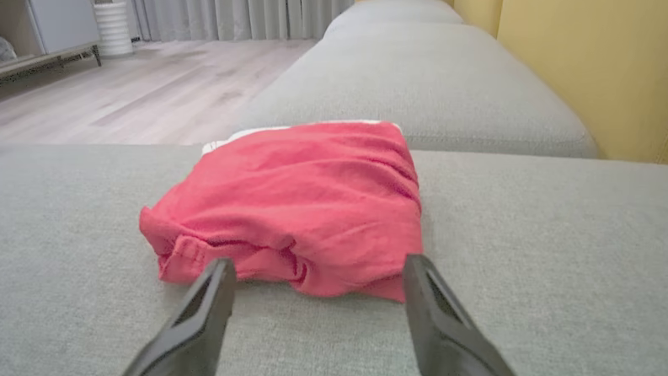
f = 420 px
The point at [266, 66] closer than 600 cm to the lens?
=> Yes.
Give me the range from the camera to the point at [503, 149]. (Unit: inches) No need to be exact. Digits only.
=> 23
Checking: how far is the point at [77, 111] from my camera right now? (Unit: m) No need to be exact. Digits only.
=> 1.94
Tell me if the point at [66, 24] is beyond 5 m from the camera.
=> No.
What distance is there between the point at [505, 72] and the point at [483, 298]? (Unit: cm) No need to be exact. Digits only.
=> 70
